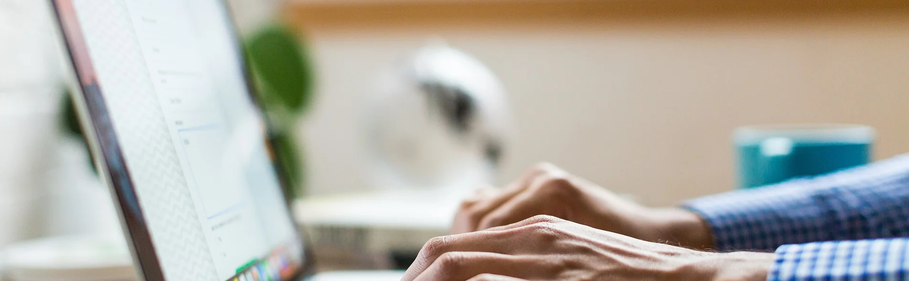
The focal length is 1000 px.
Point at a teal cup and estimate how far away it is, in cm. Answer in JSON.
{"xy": [799, 151], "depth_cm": 64.7}
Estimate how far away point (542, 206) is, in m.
0.510
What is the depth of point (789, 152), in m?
0.649
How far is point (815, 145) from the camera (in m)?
0.641
